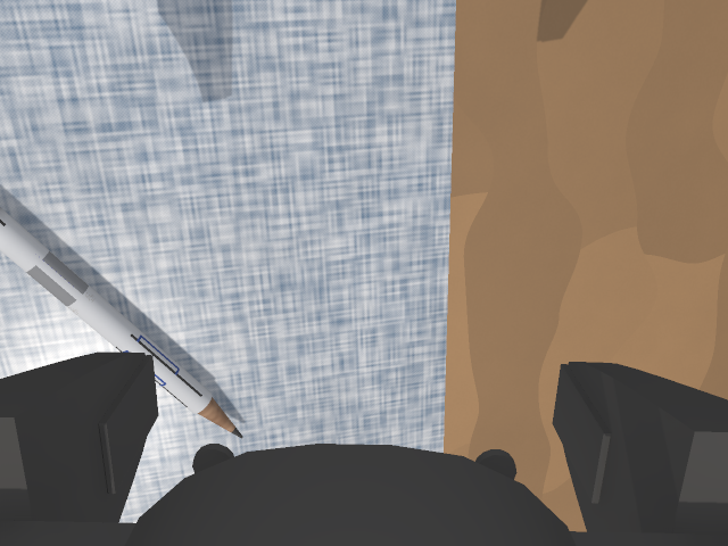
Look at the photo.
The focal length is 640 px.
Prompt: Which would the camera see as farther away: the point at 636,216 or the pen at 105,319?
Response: the point at 636,216

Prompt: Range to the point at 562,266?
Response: 23.6 centimetres

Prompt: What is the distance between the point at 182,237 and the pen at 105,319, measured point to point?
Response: 3.4 centimetres

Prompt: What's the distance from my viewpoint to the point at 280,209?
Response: 20.2 centimetres

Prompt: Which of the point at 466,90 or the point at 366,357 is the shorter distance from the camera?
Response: the point at 466,90

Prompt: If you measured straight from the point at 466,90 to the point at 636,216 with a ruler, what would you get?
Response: 8.4 centimetres

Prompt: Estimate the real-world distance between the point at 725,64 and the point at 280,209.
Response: 15.9 centimetres

